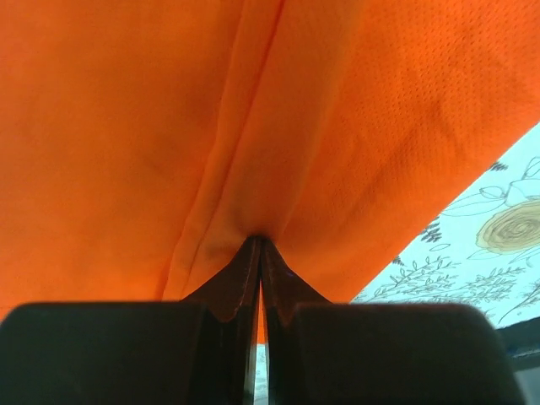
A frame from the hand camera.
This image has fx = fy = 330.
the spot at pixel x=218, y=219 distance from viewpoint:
12.9 centimetres
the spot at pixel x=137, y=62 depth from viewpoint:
9.2 centimetres
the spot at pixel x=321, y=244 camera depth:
14.1 centimetres
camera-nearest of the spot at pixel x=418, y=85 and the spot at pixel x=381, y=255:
the spot at pixel x=418, y=85
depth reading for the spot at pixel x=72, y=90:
9.7 centimetres
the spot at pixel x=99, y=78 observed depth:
9.5 centimetres
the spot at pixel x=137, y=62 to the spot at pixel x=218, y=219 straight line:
6.2 centimetres
